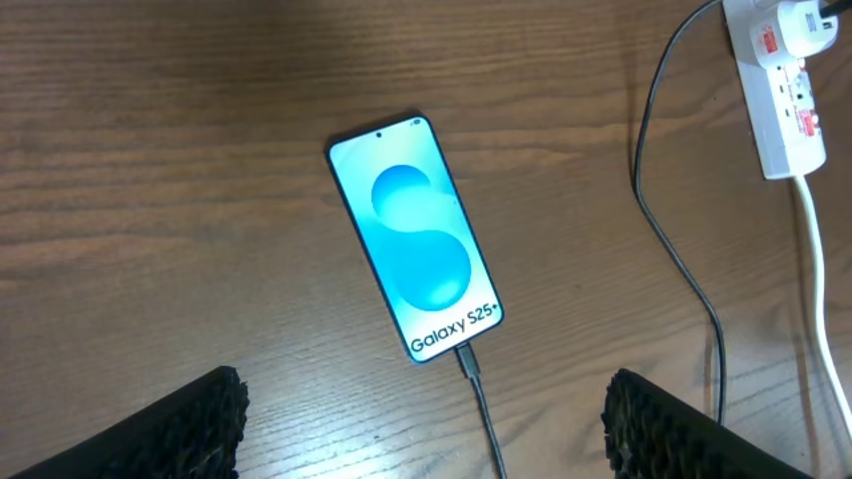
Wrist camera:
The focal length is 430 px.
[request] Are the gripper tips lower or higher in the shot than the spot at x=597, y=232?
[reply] The gripper tips are lower in the shot.
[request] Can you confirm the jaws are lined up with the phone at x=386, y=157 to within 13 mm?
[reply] no
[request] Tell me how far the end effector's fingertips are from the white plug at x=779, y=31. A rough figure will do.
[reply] That's about 44 cm.
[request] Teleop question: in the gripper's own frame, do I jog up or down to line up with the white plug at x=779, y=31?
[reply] It's up in the gripper's frame.
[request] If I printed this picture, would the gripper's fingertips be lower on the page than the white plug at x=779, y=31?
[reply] Yes.
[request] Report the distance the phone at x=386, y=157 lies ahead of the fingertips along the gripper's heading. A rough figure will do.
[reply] Looks like 21 cm.
